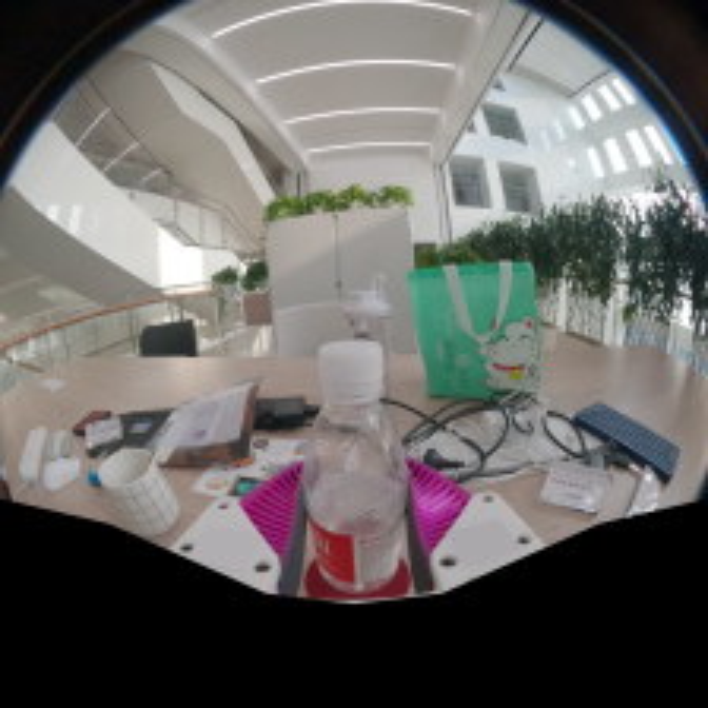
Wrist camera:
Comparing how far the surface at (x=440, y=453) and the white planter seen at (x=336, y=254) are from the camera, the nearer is the surface at (x=440, y=453).
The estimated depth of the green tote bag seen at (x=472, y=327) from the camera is 0.45 m.
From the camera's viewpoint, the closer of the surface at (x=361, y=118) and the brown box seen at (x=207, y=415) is the brown box seen at (x=207, y=415).
